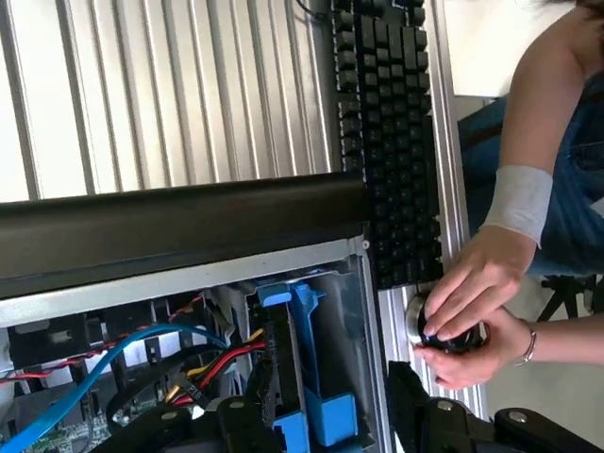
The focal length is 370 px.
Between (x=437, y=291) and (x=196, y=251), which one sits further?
(x=437, y=291)

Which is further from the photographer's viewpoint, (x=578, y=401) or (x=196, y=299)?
(x=578, y=401)

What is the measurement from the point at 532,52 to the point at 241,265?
460 mm

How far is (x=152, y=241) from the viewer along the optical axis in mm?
165

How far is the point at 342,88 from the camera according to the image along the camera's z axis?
0.376 m

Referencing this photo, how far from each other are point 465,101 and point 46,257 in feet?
2.340

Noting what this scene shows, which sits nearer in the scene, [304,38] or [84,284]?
[84,284]

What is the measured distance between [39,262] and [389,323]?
1.192ft

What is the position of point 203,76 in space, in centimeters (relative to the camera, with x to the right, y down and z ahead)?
(-9.1, -14.4, 34.5)

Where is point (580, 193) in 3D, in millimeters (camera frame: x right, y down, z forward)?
(403, -53, 529)

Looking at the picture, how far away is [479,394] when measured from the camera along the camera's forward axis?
494 mm

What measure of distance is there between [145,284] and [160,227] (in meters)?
0.026

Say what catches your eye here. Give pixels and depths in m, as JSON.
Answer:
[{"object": "black keyboard", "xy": [387, 142], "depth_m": 0.390}]

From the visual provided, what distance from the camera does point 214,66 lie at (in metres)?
0.349

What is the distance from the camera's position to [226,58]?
35.4 centimetres

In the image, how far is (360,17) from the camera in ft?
1.230

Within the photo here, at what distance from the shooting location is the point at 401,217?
0.399 metres

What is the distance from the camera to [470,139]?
66.8 centimetres
